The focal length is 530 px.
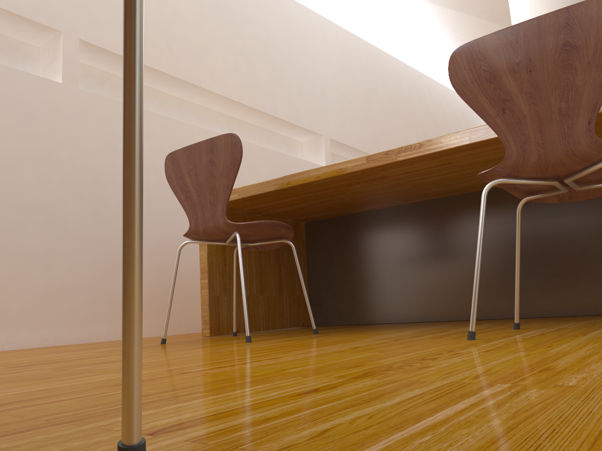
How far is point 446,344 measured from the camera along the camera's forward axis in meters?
1.10

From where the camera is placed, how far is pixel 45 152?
237cm

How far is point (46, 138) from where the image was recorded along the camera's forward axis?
2.39m

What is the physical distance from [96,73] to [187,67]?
1.73 ft

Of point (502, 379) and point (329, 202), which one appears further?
point (329, 202)

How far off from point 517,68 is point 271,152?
2614 millimetres

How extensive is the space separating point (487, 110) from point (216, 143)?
915mm

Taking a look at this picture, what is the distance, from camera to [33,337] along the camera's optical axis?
221 cm

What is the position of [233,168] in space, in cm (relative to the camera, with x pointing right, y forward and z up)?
(-22, 176, 19)

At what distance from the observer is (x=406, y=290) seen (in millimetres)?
2489

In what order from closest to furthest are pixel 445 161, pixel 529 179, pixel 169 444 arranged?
pixel 169 444, pixel 529 179, pixel 445 161

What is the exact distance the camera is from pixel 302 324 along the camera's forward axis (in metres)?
2.74

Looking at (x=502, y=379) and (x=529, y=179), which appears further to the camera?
(x=529, y=179)

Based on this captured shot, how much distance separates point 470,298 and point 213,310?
1114 mm

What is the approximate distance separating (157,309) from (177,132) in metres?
1.01

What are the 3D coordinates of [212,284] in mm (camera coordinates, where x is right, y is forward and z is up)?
(-383, 2276, -255)

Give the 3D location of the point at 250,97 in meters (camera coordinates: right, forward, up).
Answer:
(-0.34, 3.60, 0.87)

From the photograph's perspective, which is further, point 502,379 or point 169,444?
point 502,379

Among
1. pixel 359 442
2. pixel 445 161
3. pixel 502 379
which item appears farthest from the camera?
pixel 445 161

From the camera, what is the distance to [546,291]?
6.96 ft

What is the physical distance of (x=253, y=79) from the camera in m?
3.65

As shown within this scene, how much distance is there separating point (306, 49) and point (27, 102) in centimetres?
244

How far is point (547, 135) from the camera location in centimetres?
115
